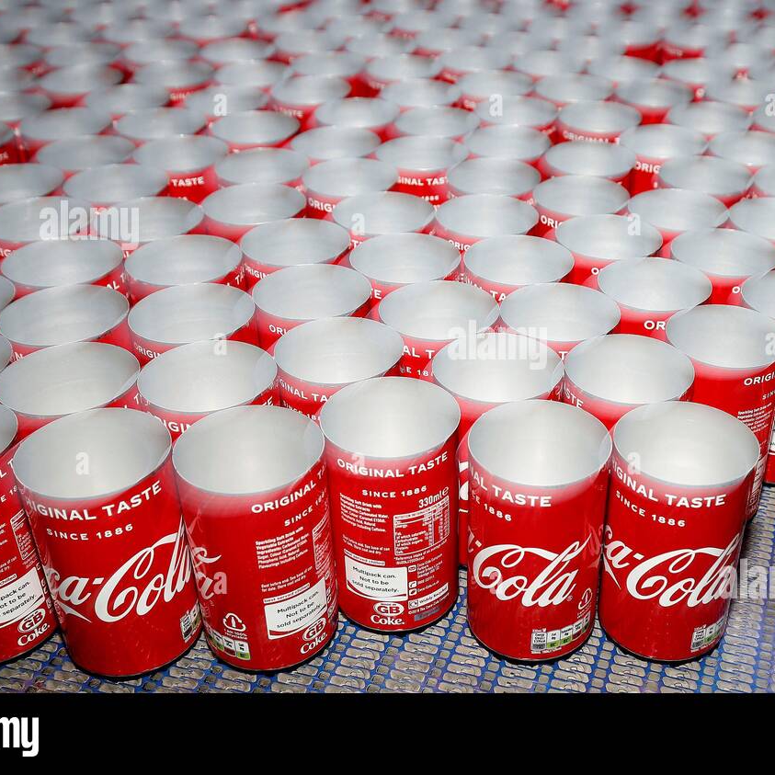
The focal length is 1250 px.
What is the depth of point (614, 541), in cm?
53.6
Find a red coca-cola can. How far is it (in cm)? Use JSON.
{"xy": [110, 539], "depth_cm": 49.8}
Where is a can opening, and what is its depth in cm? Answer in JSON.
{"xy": [98, 446], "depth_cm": 54.6}
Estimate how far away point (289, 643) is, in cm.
54.4
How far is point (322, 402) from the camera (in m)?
0.552
